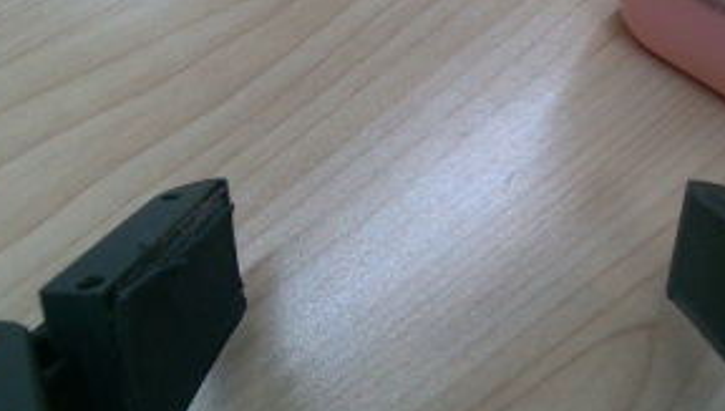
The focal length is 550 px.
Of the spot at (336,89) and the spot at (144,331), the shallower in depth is the spot at (144,331).
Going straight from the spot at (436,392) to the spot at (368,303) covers 21 millimetres.
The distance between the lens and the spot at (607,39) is 133 millimetres.
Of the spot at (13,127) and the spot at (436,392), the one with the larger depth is the spot at (13,127).
